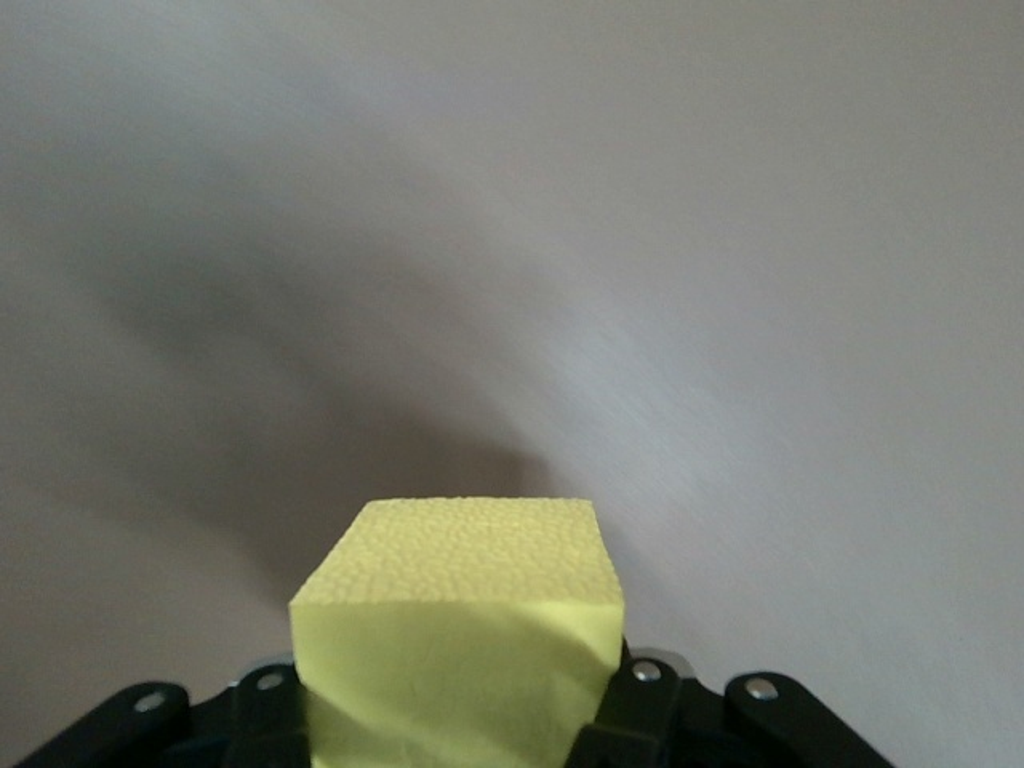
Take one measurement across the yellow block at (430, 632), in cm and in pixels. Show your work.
Physical size ~ 5.6 cm
Edge pixels: (293, 632), (621, 632)
Size in the image = 621 - 293 = 328 px
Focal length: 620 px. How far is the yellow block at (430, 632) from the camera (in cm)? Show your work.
Depth = focal length * physical size / size in the image = 620 * 5.6 / 328 = 10.6 cm
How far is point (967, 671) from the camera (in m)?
0.208
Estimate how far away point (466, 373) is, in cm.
19.0
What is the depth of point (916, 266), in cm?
19.5
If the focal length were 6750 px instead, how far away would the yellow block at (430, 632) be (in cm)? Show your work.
Depth = focal length * physical size / size in the image = 6750 * 5.6 / 328 = 115.2 cm
